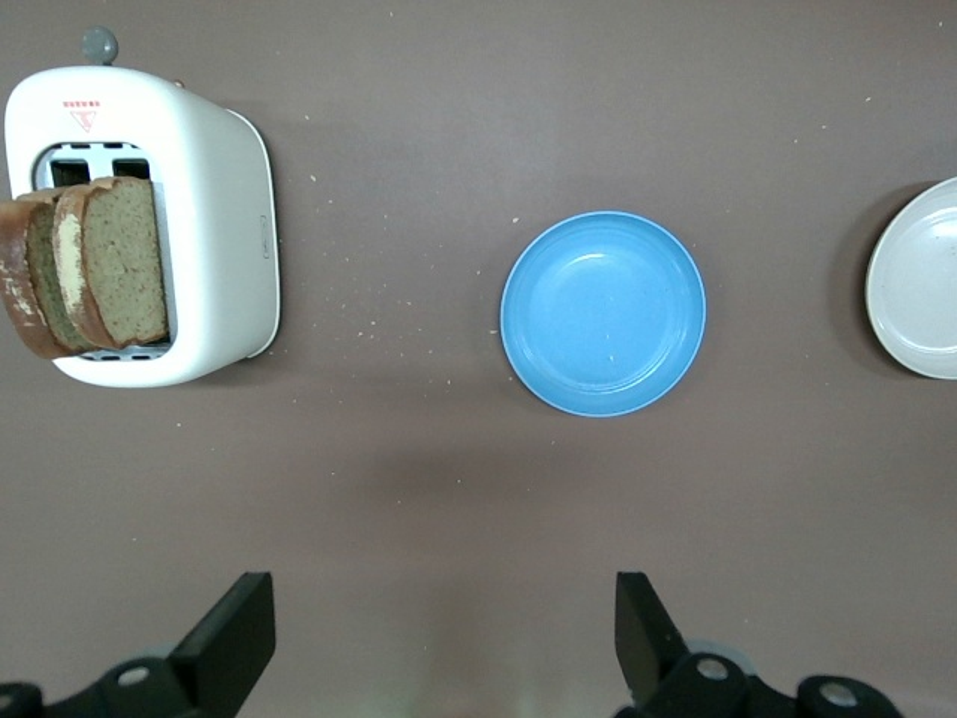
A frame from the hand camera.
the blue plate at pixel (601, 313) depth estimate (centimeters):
57.3
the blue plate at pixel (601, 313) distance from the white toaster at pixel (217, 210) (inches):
13.9
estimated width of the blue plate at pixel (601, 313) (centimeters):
19.9
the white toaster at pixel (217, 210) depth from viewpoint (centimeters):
42.7
